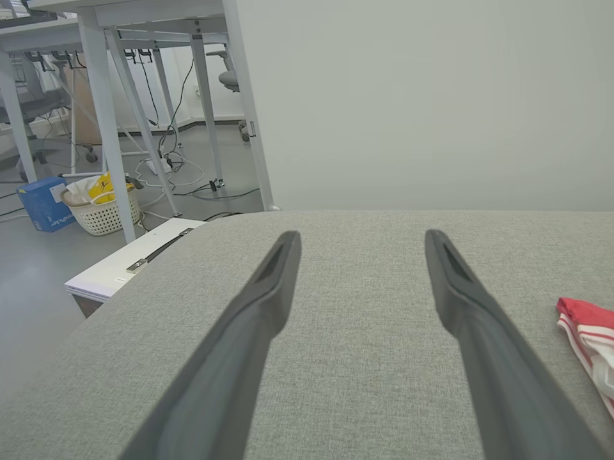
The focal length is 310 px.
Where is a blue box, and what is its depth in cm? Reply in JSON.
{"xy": [39, 193], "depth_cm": 127.7}
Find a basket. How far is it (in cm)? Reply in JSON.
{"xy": [96, 216], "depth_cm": 125.4}
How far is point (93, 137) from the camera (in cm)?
221.5
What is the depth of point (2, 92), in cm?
117.0
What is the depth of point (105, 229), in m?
1.301
